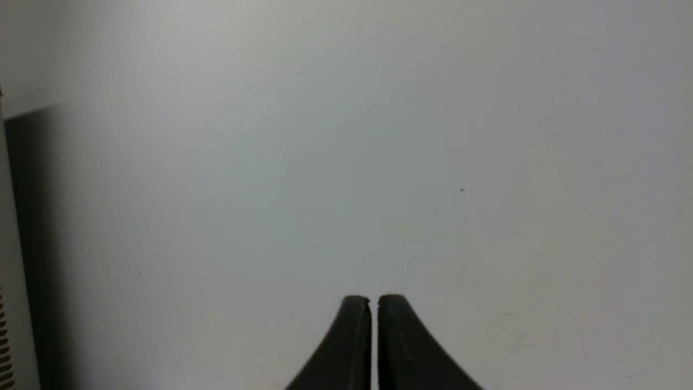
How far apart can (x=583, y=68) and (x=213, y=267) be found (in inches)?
25.75

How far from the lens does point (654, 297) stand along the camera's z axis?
53.7 centimetres

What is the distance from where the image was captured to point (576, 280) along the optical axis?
576mm

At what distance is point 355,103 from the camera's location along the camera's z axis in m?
0.70

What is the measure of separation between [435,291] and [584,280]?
0.19 metres

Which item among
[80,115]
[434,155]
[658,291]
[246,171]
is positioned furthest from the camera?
[80,115]

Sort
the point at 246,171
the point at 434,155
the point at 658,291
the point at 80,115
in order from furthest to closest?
the point at 80,115
the point at 246,171
the point at 434,155
the point at 658,291

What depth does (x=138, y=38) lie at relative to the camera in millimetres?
892

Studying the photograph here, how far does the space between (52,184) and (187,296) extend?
1.448ft

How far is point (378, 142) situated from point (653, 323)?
0.40 meters

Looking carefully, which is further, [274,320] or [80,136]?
[80,136]

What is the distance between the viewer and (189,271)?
2.957ft

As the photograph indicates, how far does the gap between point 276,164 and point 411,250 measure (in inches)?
10.16

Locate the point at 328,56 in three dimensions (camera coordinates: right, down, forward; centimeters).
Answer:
(-4.0, -21.4, 71.1)

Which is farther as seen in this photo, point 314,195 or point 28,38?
point 28,38

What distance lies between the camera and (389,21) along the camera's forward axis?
0.66 metres

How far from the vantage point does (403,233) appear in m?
0.69

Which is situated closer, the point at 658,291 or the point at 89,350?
the point at 658,291

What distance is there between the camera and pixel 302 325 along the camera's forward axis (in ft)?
2.60

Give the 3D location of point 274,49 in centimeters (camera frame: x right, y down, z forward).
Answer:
(-12.7, -23.7, 75.6)

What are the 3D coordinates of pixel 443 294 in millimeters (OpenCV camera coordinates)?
(117, 123, 666)

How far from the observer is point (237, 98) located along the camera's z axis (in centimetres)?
80.0

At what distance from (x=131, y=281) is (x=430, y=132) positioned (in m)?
0.69
